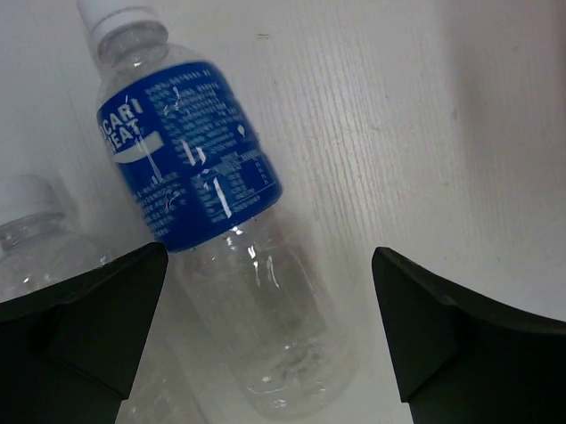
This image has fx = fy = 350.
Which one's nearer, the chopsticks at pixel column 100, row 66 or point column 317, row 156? Chopsticks not visible.
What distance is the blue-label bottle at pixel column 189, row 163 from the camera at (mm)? 141
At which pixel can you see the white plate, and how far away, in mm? No white plate in this image.
